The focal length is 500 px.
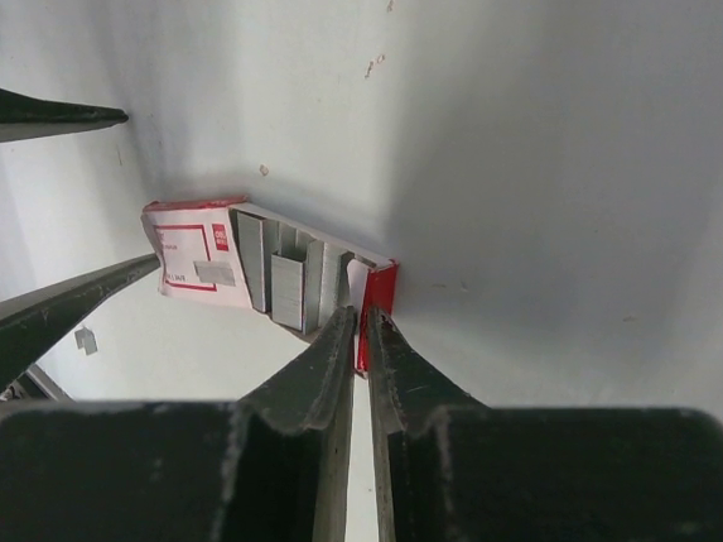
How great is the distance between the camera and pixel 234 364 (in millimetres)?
223

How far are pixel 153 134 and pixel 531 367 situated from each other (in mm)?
176

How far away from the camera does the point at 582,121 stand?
101 millimetres

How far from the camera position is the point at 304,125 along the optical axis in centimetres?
15.1

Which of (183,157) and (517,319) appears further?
(183,157)

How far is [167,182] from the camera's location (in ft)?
0.694

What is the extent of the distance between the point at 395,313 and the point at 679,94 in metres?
0.091

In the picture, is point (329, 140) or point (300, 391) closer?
point (300, 391)

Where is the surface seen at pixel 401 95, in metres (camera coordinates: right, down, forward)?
(0.010, -0.046, 0.126)

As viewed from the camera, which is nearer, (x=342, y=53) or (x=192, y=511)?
(x=192, y=511)

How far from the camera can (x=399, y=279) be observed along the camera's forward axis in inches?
5.75

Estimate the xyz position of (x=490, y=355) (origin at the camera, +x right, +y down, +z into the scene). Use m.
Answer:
(0.035, 0.023, 0.134)

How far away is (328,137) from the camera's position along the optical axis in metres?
0.146

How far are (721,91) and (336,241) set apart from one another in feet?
0.331

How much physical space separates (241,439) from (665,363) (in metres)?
0.104

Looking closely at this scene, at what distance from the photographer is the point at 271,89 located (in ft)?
0.508

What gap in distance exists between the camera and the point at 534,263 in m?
0.118

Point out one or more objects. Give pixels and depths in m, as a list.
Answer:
- tray (380, 297): 0.145 m
